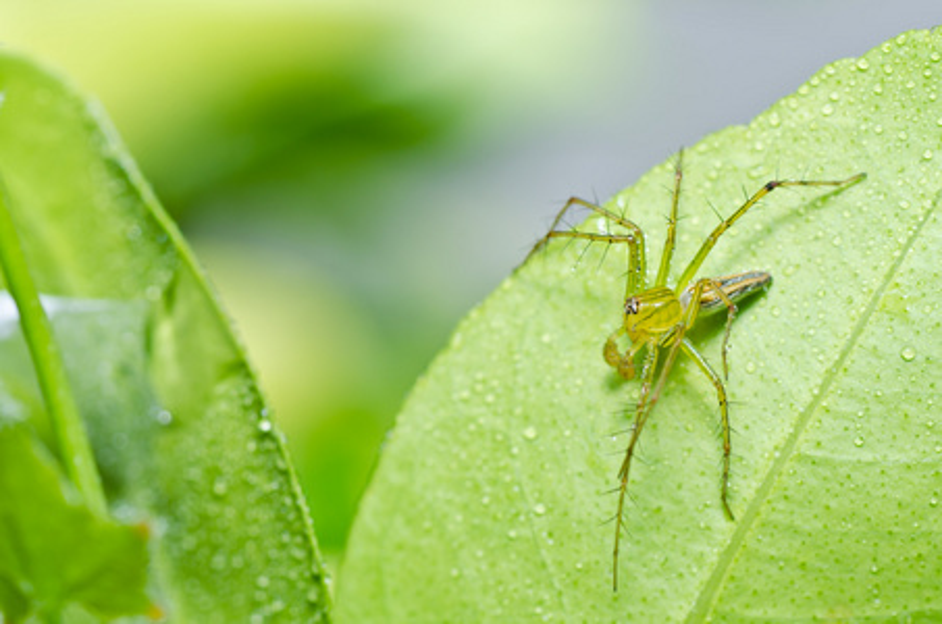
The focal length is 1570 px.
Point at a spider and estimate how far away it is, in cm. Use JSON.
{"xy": [670, 315], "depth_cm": 8.4}
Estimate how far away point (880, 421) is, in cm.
6.2
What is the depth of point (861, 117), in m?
0.065
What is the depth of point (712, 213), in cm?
6.7
